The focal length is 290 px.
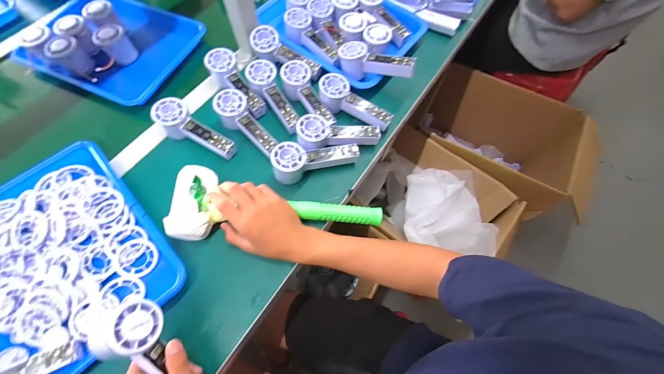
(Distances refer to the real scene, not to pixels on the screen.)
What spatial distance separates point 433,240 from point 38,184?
83.2cm

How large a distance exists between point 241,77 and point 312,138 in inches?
8.15

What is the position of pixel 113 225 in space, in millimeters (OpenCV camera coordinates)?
(-353, 63, 462)

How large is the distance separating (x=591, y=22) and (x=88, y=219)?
4.192 feet

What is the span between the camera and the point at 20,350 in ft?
1.291

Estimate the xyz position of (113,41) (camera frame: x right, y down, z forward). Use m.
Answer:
(-0.450, -0.301, 0.590)

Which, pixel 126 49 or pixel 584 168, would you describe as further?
pixel 584 168

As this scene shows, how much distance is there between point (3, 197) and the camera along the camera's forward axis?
1.558 ft

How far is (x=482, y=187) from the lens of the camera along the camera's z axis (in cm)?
92.9

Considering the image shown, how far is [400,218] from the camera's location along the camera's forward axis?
1.004 meters

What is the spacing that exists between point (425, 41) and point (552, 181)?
0.756 m

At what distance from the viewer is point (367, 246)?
0.441 metres

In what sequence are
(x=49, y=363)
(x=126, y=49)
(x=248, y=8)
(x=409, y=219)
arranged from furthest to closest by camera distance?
1. (x=409, y=219)
2. (x=126, y=49)
3. (x=248, y=8)
4. (x=49, y=363)

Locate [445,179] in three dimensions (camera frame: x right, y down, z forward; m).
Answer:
(0.357, -0.025, 0.900)

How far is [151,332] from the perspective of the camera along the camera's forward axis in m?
0.337

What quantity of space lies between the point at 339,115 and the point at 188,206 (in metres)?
0.324

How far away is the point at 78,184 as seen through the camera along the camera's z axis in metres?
0.481

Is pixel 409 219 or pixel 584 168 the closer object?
pixel 409 219

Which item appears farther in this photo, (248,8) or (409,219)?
(409,219)

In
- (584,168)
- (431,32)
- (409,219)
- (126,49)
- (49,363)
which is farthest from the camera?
(584,168)

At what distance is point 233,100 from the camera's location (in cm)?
52.9

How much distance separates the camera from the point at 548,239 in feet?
4.396

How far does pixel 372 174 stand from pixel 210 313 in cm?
71.4
